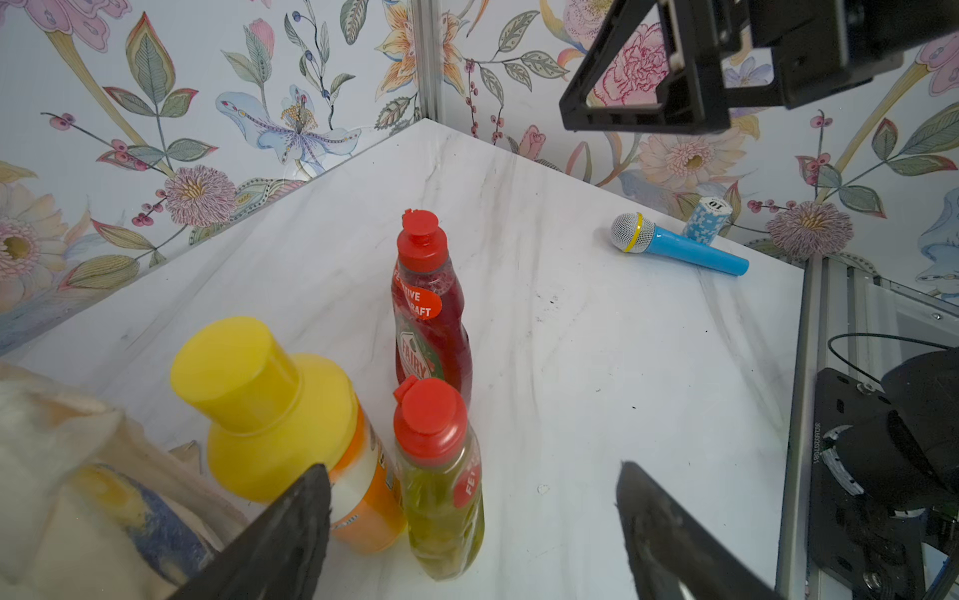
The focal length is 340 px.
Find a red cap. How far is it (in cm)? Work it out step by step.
Pixel: (421, 242)
Opposite edges: (397, 241), (446, 241)
Size in the image = 446 − 397 = 49 px
Actual size ≈ 2.9 cm
Distance = focal length × actual size ÷ size in the image = 340 × 2.9 ÷ 49 = 20.1 cm
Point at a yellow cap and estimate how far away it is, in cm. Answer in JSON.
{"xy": [235, 376], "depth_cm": 9.7}
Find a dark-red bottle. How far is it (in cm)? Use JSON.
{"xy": [427, 292], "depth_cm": 20.4}
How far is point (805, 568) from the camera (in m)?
0.27
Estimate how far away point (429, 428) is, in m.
0.12
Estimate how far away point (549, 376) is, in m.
0.36
